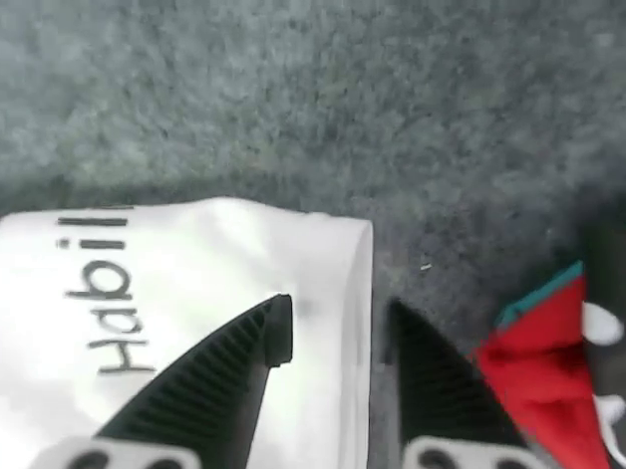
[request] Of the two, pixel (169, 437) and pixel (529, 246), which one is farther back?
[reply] Pixel (529, 246).
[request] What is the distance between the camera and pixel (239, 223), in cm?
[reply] Approximately 13.1 cm.
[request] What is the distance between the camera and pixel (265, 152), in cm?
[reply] Approximately 13.1 cm.
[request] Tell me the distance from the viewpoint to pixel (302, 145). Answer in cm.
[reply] Approximately 13.0 cm.
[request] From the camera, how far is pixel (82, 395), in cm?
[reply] Approximately 14.7 cm.
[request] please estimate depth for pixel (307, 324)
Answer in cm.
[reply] Approximately 13.5 cm.
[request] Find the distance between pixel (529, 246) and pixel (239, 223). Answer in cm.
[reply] Approximately 8.8 cm.
